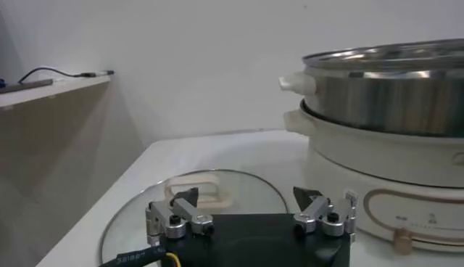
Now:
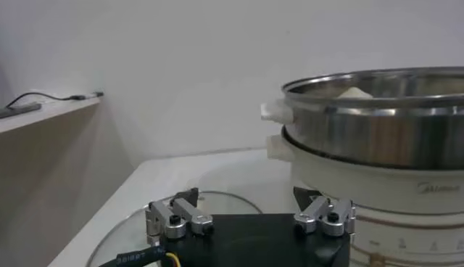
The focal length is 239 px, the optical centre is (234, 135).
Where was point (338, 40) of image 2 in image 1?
[358, 16]
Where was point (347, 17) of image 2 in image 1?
out of view
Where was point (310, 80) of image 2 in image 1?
[332, 54]
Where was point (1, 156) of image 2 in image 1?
[16, 134]
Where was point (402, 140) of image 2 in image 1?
[440, 105]
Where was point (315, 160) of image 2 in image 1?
[337, 131]
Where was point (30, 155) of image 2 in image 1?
[42, 134]
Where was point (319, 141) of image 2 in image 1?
[343, 110]
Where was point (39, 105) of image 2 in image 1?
[50, 81]
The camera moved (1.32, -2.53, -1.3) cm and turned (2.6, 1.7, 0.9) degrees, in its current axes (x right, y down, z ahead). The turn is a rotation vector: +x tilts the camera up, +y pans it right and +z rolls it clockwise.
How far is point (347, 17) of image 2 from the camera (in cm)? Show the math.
Same point in image 1: out of view, so can't triangulate
Estimated depth: about 61.2 cm
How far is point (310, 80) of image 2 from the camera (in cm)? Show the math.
Same point in image 1: (332, 54)
Lens distortion: small
Corrected for the turn = (332, 54) rotated by (-2.6, -1.7, -0.9) degrees = (321, 65)
Disparity in y = 65 - 80 = -15 px
Pixels from centre = 65 - 135 = -70 px
Depth = (focal length * move down - pixels from centre * move ahead) / disparity = (239 * (-2.53) - (-70) * (-1.3)) / (-15) = (-604.67 - 91) / (-15) = -695.67 / (-15) = 46.4 cm
